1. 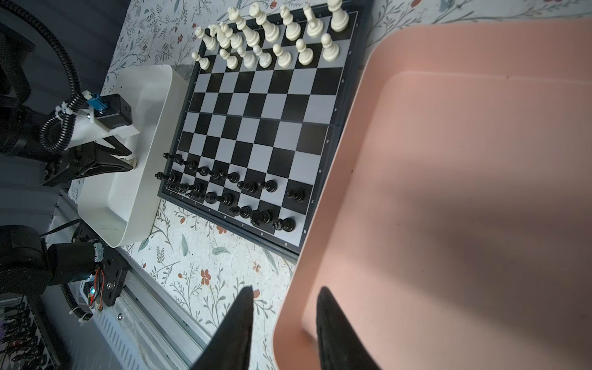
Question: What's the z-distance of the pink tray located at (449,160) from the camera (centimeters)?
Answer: 16.3 centimeters

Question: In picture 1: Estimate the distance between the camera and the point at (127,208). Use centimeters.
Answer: 37.5 centimeters

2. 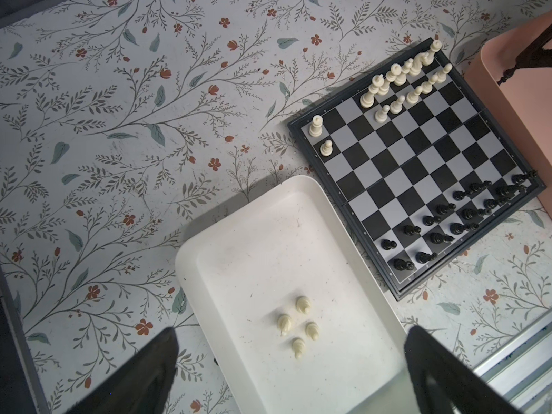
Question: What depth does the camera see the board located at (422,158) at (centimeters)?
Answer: 29.3 centimeters

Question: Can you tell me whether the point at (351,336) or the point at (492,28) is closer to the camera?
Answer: the point at (351,336)

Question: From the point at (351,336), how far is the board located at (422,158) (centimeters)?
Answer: 23.1 centimeters

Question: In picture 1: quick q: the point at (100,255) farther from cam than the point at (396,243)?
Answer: yes

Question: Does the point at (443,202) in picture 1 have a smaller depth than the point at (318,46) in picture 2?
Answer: yes

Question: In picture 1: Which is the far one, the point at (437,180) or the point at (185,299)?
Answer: the point at (185,299)

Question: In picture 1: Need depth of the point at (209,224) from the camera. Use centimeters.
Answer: 27.7 centimeters

